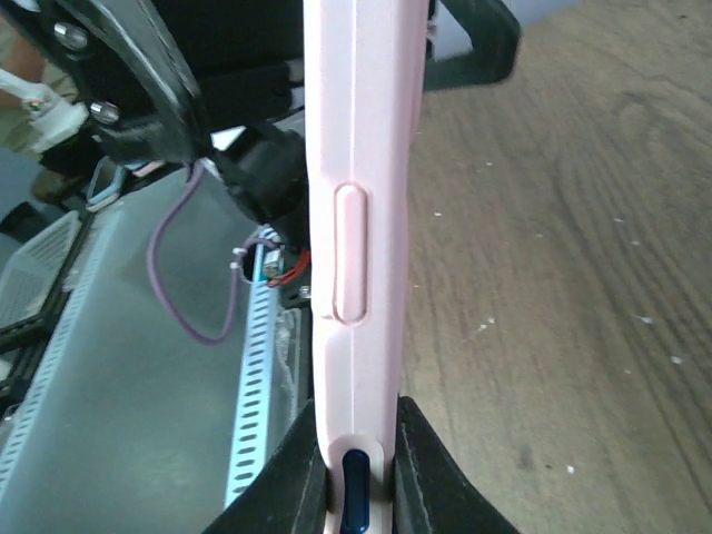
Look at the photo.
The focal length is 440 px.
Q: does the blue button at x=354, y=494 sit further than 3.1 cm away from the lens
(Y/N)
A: Y
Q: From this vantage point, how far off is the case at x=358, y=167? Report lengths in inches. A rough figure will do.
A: about 2 in
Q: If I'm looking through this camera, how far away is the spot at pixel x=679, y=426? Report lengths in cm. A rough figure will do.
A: about 27 cm
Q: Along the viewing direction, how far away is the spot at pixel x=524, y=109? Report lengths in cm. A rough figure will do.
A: about 49 cm
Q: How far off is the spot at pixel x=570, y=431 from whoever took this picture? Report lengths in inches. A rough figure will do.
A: about 12 in
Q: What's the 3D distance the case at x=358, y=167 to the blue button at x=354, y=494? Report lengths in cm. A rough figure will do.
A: about 5 cm
